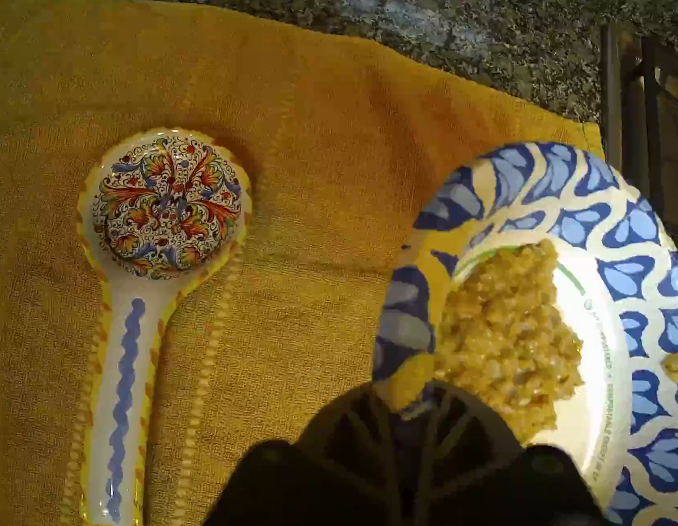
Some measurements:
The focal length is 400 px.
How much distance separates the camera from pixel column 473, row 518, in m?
0.062 meters

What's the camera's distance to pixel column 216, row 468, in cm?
23.9 centimeters

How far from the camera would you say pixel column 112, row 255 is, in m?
0.252 meters

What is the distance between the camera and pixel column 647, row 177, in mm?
311 millimeters

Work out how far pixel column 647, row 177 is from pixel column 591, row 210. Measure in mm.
234 millimeters

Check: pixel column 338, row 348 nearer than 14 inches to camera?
Yes

